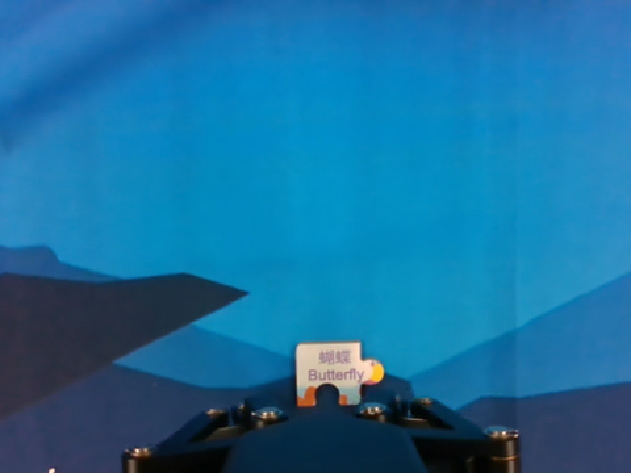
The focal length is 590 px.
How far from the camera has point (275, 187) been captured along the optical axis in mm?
254

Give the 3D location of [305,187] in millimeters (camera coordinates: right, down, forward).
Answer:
(-4, -21, 254)

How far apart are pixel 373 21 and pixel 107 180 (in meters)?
0.129

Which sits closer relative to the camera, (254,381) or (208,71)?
(208,71)

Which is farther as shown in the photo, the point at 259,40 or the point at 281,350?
the point at 281,350

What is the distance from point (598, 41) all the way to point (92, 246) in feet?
0.751

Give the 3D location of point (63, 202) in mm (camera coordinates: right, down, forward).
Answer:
(-106, -14, 254)

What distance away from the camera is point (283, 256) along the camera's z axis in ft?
0.848

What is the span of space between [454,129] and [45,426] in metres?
0.224

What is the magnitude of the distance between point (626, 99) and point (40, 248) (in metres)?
0.256

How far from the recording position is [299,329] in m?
0.264

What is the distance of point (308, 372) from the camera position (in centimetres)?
26.5

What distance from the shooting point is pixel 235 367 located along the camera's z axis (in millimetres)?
267

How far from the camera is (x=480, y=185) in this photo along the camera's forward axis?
254 mm

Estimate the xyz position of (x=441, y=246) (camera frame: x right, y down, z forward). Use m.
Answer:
(0.055, 0.004, 0.259)

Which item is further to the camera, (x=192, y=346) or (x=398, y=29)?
(x=192, y=346)

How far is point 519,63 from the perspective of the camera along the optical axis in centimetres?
24.6

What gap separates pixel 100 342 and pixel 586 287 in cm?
21.7

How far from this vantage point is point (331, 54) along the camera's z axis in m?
0.245

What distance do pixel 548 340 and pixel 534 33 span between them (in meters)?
0.133

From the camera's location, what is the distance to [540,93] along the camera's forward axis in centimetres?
24.8
